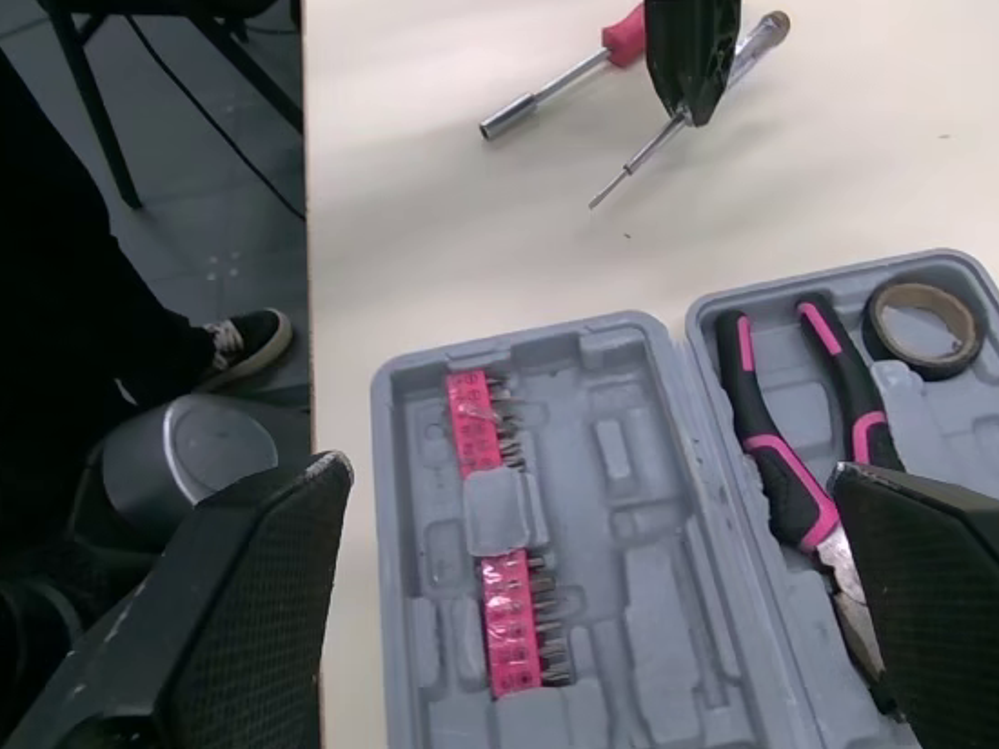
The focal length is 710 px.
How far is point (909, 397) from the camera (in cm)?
25.0
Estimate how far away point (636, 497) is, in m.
0.251
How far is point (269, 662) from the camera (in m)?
0.070
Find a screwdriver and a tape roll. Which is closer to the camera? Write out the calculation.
Screwdriver: pixel (622, 39), depth ≈ 37.0 cm
Tape roll: pixel (965, 320), depth ≈ 26.4 cm
Comparison: 26.4 < 37.0
Answer: tape roll
